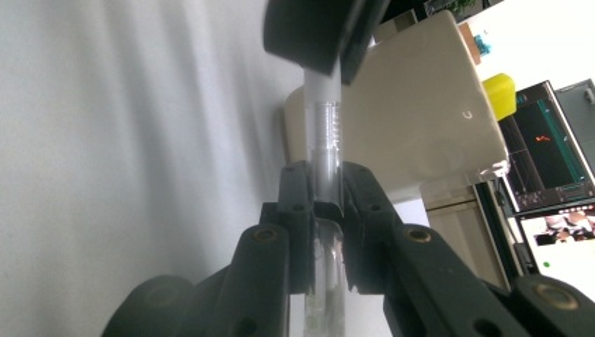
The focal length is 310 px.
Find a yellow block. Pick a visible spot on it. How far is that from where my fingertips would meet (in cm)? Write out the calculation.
Where the fingertips would meet: at (321, 185), depth ≈ 11.2 cm
Yellow block: at (498, 86), depth ≈ 15.3 cm
Forward = object depth − fingertip depth = 15.3 − 11.2 = 4.1 cm
Right of the fingertips ≈ 9.3 cm
Down from the fingertips ≈ -4.8 cm
Straight-line distance = √(forward² + right² + down²) = √(4.1² + 9.3² + (-4.8)²) = 11.2 cm
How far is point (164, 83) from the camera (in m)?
0.132
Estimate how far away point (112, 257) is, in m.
0.095
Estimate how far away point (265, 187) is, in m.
0.166
